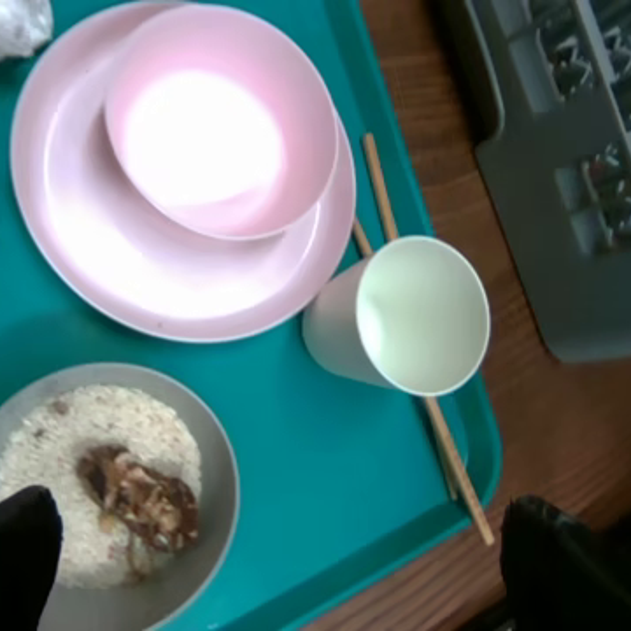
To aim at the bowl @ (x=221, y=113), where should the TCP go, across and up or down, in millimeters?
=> Go 35 mm to the left and 34 mm up.
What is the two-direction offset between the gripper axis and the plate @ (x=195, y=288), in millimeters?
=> To center the plate @ (x=195, y=288) on the tool axis, the gripper moves 48 mm to the left and 51 mm down.
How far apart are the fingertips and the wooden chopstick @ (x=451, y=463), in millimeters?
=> About 285 mm.
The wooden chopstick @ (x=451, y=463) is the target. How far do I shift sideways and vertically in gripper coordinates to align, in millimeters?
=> To center the wooden chopstick @ (x=451, y=463) on the tool axis, the gripper moves 104 mm to the right and 166 mm down.
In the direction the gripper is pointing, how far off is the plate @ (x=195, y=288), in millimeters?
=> About 216 mm, forward only.
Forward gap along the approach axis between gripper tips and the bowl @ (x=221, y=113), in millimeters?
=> 272 mm forward.
